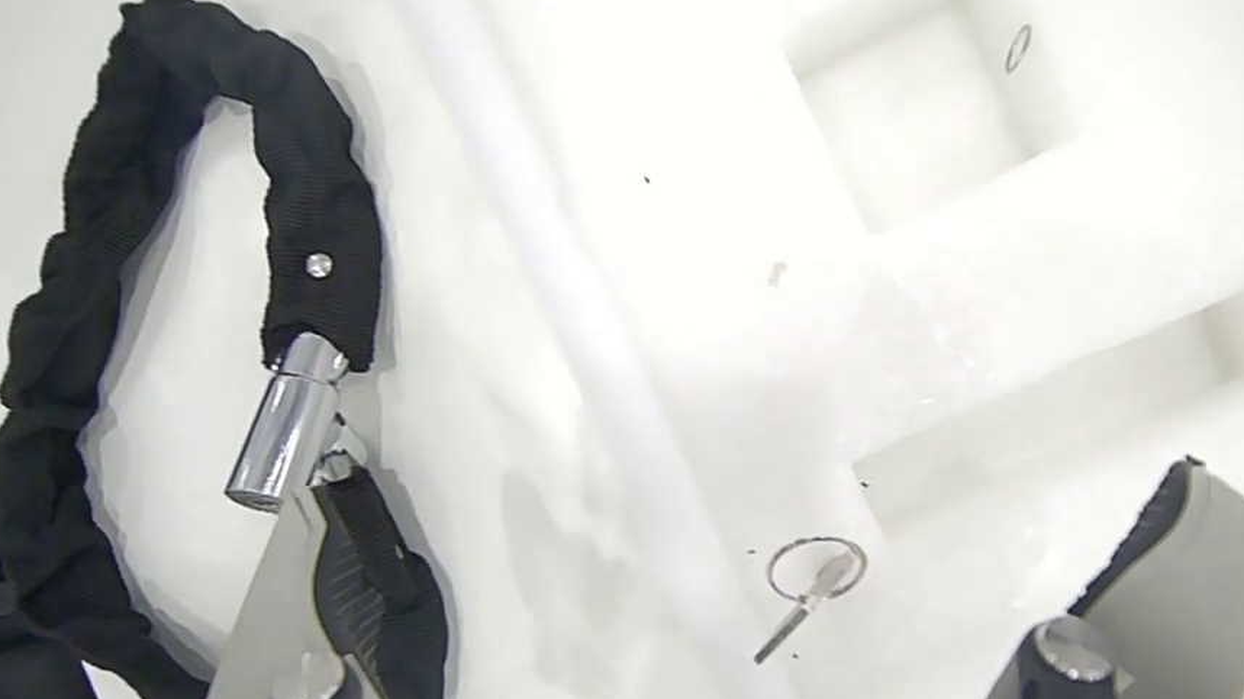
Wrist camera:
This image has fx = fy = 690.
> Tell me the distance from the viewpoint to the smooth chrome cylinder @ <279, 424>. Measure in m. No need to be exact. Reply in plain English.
The distance between the lens and the smooth chrome cylinder @ <279, 424> is 0.18 metres.
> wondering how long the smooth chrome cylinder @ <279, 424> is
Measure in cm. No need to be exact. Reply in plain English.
The real-world length of the smooth chrome cylinder @ <279, 424> comes to approximately 5 centimetres.
